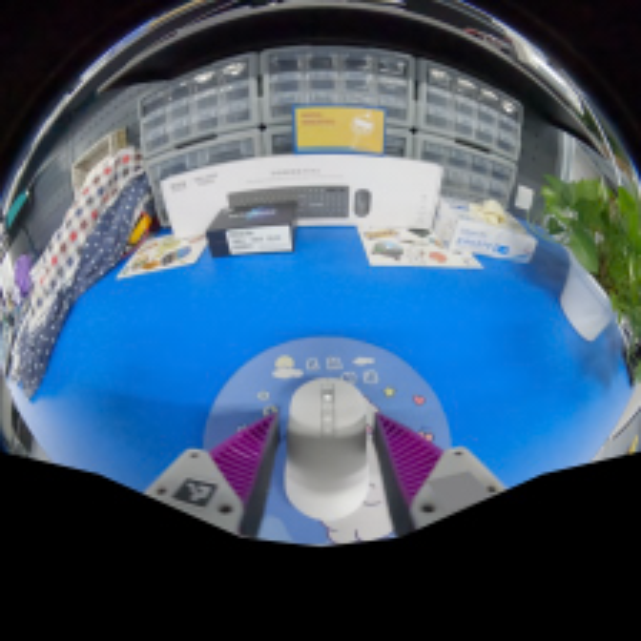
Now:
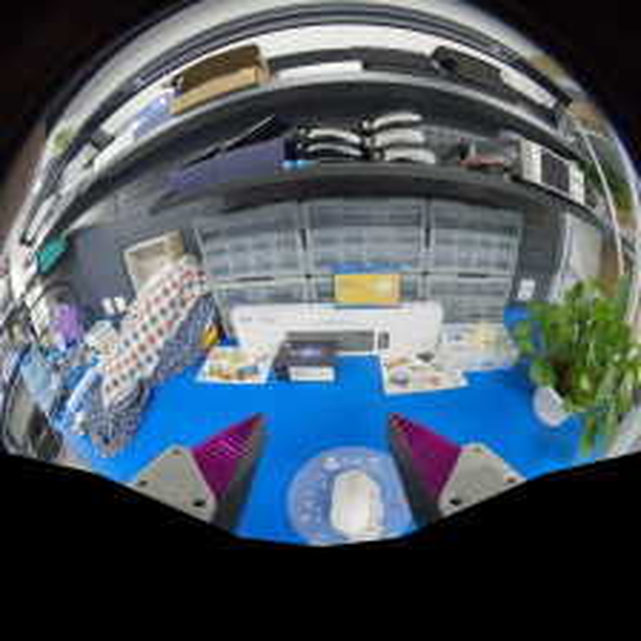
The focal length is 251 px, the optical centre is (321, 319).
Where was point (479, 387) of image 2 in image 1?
[494, 274]
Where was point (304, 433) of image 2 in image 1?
[242, 320]
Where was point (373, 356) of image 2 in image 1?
[348, 225]
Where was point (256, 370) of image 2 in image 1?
[186, 251]
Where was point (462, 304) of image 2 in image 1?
[460, 178]
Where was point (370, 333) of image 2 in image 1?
[344, 189]
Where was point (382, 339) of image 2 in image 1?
[360, 199]
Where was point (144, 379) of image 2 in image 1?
[64, 288]
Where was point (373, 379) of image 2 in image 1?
[350, 249]
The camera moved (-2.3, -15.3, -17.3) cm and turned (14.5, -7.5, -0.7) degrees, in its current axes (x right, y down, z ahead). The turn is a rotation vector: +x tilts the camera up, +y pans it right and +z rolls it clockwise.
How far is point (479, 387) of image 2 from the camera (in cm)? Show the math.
Same point in image 1: (494, 274)
Lens distortion: too large to triangulate
Estimated depth ≈ 49.2 cm
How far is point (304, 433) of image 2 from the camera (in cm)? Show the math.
Same point in image 1: (242, 320)
Lens distortion: too large to triangulate
Estimated depth ≈ 46.3 cm
